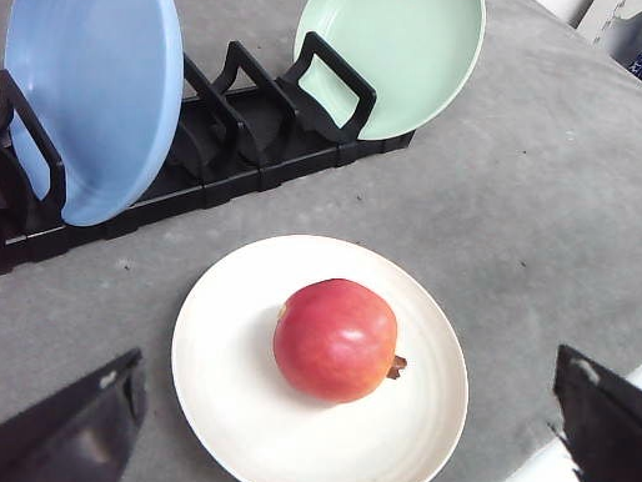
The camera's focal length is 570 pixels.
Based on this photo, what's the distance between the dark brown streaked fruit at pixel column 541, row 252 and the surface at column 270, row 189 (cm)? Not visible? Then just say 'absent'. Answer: absent
Where in the image can you see a plate? Not visible? Then just say 'absent'. Answer: column 225, row 430
Give the 3D distance separating the surface at column 446, row 31 and the fruit at pixel column 334, row 339. Measure in cm. Not visible? Then just say 'absent'. Answer: 34.1 centimeters
